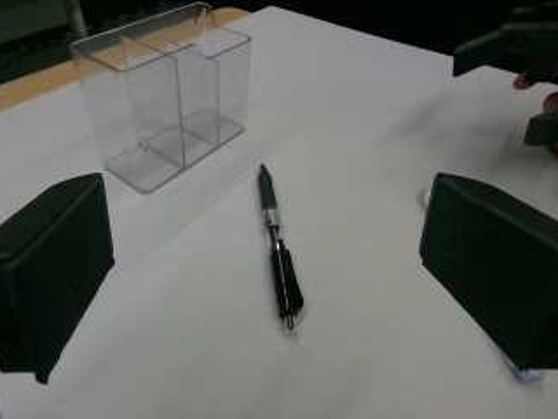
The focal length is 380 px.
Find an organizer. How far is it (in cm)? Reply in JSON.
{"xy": [163, 67], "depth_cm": 24.6}
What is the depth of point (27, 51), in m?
2.010
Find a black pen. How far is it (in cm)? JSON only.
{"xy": [285, 280], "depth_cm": 23.6}
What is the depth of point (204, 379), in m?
0.200
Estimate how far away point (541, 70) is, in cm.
30.1
